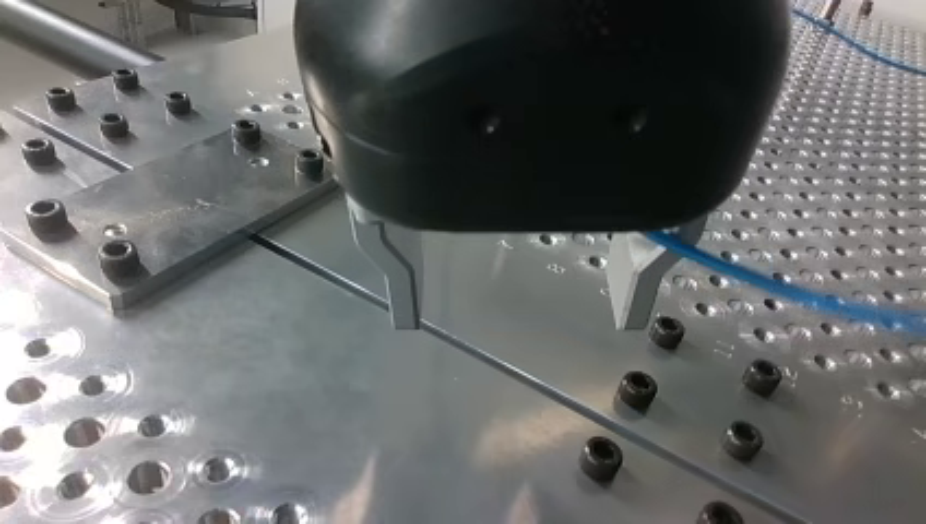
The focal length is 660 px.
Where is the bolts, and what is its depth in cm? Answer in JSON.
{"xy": [638, 387], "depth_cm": 19.1}
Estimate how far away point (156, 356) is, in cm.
17.1
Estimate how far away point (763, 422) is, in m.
0.190
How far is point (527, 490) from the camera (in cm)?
15.9
